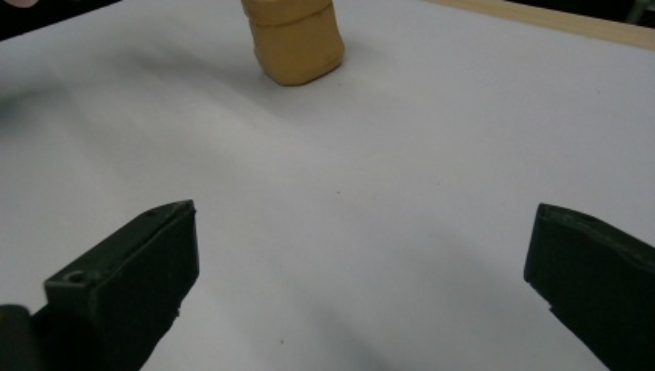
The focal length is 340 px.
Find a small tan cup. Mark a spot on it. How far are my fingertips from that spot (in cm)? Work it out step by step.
Where the fingertips would meet: pixel (353, 205), depth ≈ 11.2 cm
Small tan cup: pixel (298, 42), depth ≈ 28.3 cm
Forward = object depth - fingertip depth = 28.3 - 11.2 = 17.1 cm
Right of the fingertips ≈ -3.3 cm
Down from the fingertips ≈ -12.7 cm
Distance = √(forward² + right² + down²) = √(17.1² + (-3.3)² + (-12.7)²) = 21.6 cm
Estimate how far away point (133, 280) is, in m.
0.064
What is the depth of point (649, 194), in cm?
19.1
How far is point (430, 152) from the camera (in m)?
0.237
